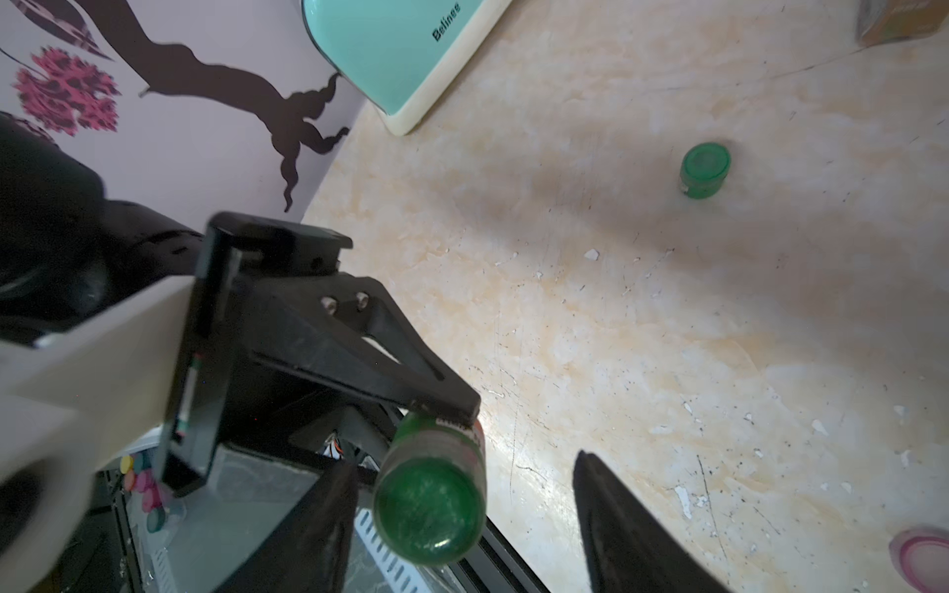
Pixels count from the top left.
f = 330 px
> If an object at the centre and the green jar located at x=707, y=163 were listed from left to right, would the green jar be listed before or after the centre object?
After.
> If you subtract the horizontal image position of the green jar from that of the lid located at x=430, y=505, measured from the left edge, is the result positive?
No.
